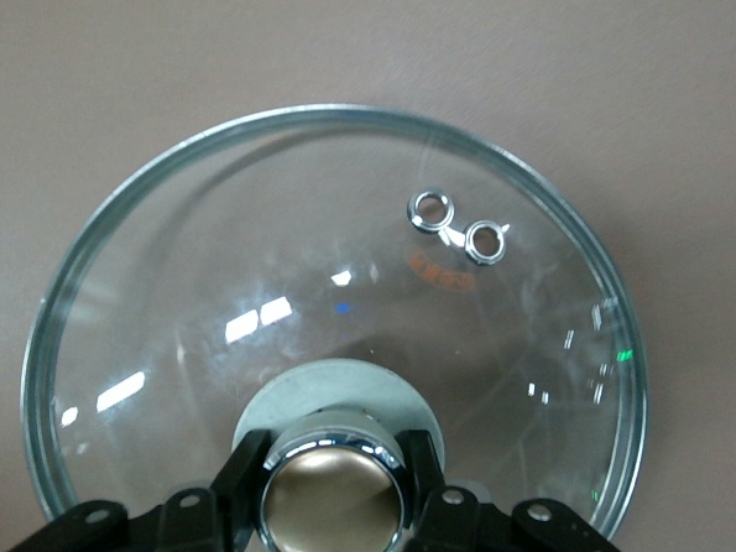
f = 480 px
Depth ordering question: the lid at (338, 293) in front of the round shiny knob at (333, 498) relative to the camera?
No.
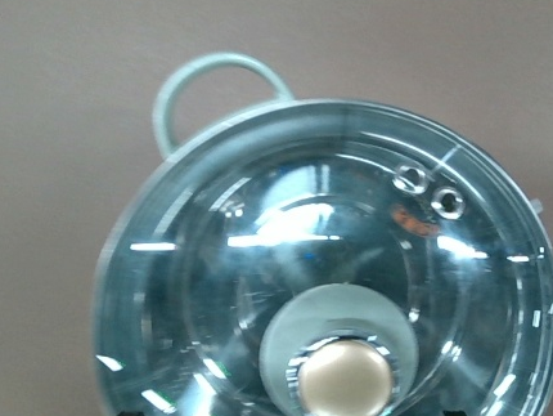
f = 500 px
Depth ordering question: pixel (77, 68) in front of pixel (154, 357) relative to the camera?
No.
